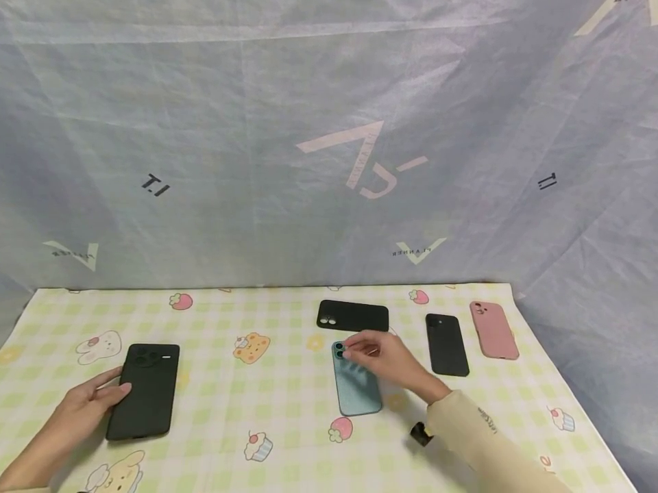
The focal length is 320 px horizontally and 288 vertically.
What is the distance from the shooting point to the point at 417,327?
0.67 metres

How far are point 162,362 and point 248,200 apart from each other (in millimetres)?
347

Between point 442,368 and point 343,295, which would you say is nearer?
point 442,368

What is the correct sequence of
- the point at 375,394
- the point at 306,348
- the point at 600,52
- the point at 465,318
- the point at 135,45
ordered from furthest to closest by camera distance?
the point at 465,318 → the point at 306,348 → the point at 375,394 → the point at 600,52 → the point at 135,45

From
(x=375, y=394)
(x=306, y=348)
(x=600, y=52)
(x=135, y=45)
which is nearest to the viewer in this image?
(x=135, y=45)

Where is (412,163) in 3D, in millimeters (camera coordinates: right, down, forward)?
(125, -137, 474)

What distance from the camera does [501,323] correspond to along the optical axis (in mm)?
685

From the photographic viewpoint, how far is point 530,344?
0.65 meters

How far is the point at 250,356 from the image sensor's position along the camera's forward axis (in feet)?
2.00

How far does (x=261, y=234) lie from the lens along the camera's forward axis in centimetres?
55.2

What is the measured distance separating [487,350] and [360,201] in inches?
16.91

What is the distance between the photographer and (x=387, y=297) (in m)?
0.73

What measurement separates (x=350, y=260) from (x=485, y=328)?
33.3 centimetres

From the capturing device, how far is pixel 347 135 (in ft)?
1.38

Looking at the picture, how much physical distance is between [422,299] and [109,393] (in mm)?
591

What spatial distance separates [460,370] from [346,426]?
0.24m

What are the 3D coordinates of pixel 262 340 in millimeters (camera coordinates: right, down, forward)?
(-126, 200, 635)

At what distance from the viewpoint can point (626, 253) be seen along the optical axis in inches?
19.93

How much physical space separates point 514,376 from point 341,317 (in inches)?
13.95

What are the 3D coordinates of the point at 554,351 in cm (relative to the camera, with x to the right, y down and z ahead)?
(50.1, 26.0, 68.4)

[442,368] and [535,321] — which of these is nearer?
[442,368]

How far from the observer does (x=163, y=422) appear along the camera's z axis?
1.659 feet

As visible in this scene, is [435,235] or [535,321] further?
[535,321]
